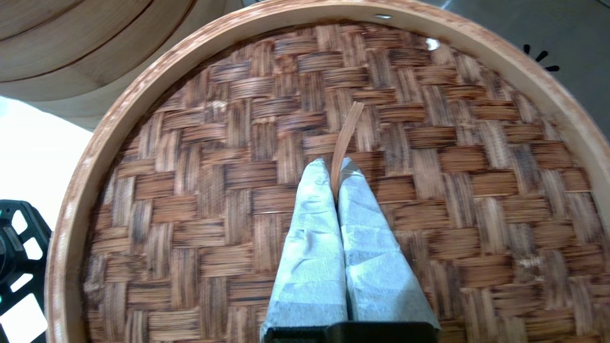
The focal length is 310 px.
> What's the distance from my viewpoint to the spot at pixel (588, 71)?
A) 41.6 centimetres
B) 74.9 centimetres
A
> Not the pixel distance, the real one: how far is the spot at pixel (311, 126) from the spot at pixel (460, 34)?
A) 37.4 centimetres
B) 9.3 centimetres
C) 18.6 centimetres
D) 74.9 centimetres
B
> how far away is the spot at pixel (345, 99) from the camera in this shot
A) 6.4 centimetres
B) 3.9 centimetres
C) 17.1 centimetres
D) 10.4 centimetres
C
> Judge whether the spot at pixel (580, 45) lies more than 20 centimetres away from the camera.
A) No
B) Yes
B
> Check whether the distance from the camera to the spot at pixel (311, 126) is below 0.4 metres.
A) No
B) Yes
B
